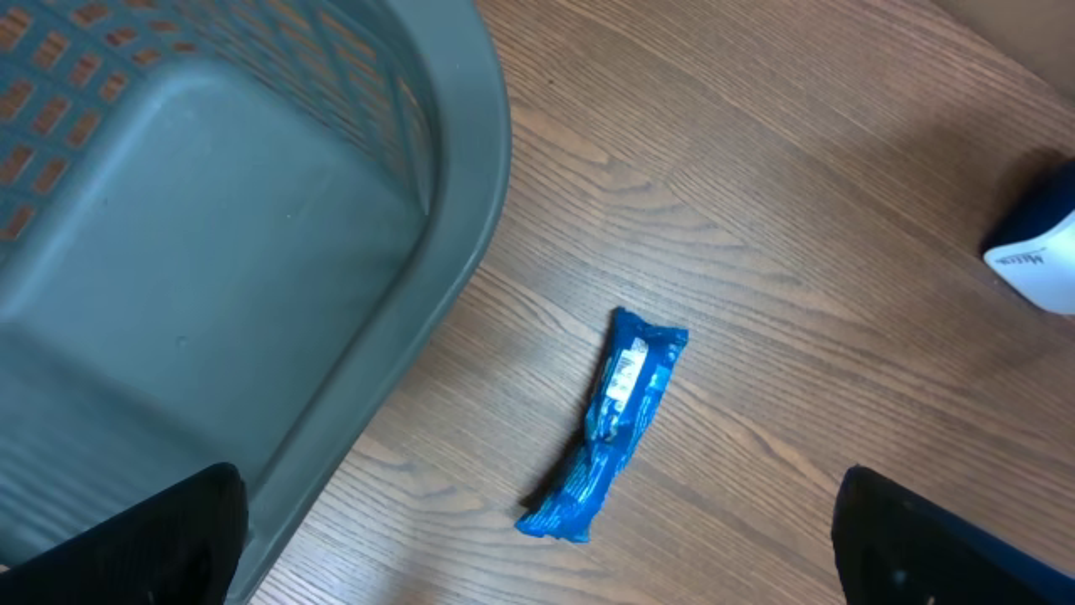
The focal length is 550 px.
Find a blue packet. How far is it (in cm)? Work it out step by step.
Position in the image: (647, 345)
Endpoints: (553, 537), (651, 327)
Span in the image = √((651 − 553)² + (537 − 327)²) = 232 px
Real span ≈ 18.0 cm
Distance = focal length × real span ÷ span in the image = 550 × 18.0 ÷ 232 = 42.7 cm
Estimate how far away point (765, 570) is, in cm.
44.9
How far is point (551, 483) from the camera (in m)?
0.433
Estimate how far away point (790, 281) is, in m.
0.444
